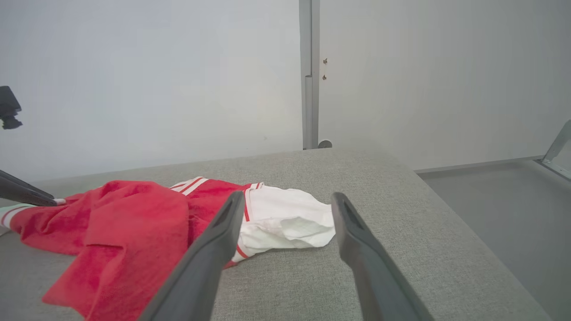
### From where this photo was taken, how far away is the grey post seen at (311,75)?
The depth is 52.1 centimetres.

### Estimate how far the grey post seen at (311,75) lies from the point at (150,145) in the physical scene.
~41.1 centimetres

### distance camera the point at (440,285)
I'd estimate 19.4 centimetres.

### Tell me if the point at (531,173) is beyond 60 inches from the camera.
No

